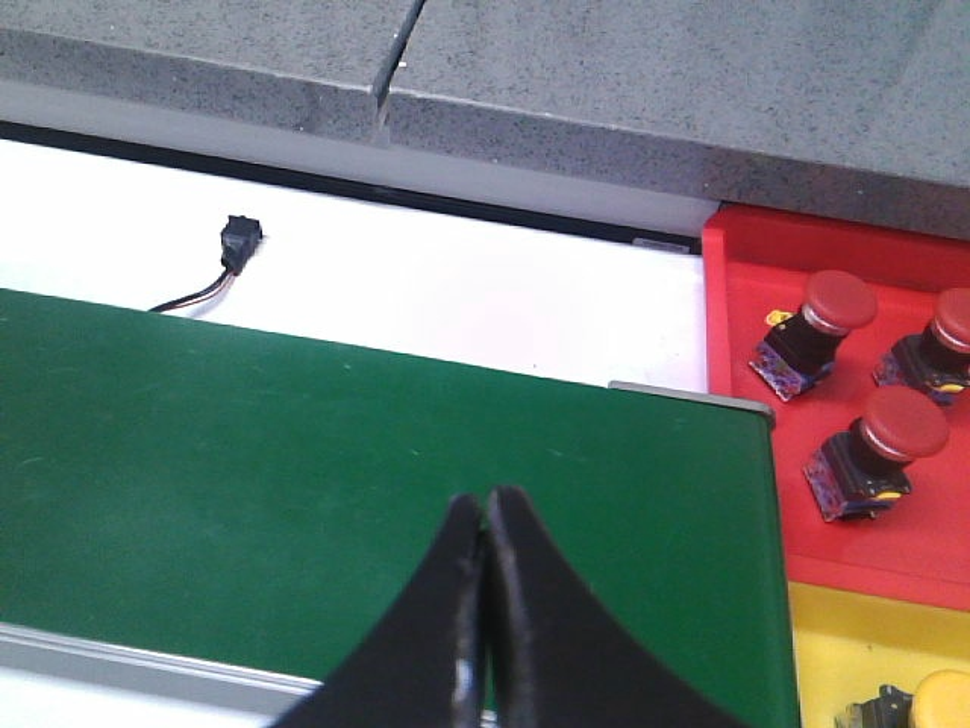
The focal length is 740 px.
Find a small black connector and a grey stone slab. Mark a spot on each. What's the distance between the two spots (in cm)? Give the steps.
Small black connector: at (240, 234), depth: about 47.5 cm
Grey stone slab: at (816, 106), depth: about 46.5 cm
Gap in the image plane: about 36.8 cm
Depth gap = 47.5 - 46.5 = 1.0 cm
Distance = sqrt(gap in the image plane^2 + depth gap^2) = sqrt(36.8^2 + 1.0^2) = 36.8 cm
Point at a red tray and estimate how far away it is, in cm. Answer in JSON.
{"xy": [907, 554], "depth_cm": 38.4}
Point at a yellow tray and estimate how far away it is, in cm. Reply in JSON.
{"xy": [860, 643], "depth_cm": 35.5}
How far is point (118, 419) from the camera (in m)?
0.323
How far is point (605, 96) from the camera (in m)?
0.455
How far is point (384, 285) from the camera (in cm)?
47.5
